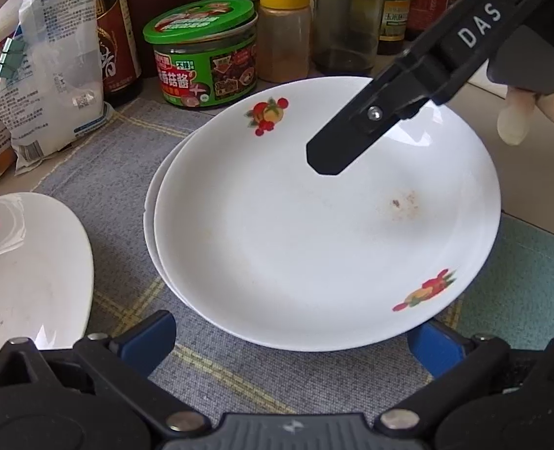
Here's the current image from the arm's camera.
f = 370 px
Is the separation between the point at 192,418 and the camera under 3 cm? nope
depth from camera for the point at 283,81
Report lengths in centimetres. about 34.6 cm
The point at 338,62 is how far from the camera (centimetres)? about 34.3 cm
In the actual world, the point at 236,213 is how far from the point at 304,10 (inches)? about 8.9 in
